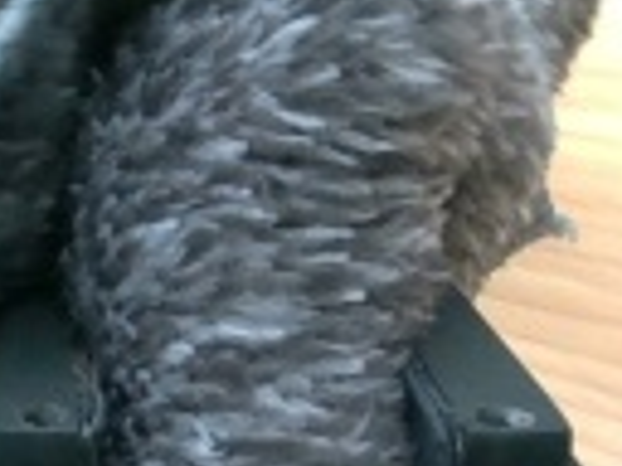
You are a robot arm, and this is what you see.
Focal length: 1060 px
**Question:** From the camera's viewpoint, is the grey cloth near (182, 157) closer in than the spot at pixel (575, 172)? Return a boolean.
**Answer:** true

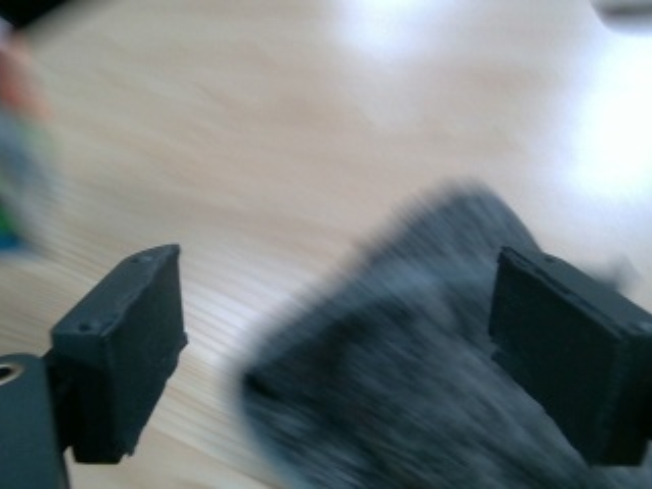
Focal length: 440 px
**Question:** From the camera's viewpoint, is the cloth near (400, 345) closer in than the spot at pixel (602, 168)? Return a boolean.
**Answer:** true

